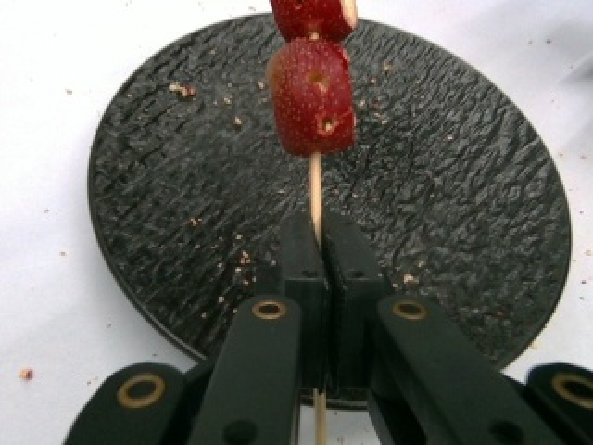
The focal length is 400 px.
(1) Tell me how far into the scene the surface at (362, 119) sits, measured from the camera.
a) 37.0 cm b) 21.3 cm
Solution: b
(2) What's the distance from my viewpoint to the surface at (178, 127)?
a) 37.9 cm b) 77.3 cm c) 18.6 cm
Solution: c
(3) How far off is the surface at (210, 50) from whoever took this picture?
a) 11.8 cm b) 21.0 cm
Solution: b
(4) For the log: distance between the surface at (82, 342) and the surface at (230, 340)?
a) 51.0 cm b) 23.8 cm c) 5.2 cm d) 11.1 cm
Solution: d
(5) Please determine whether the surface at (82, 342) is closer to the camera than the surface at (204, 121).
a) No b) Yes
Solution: b
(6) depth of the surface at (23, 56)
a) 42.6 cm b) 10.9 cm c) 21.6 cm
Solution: c
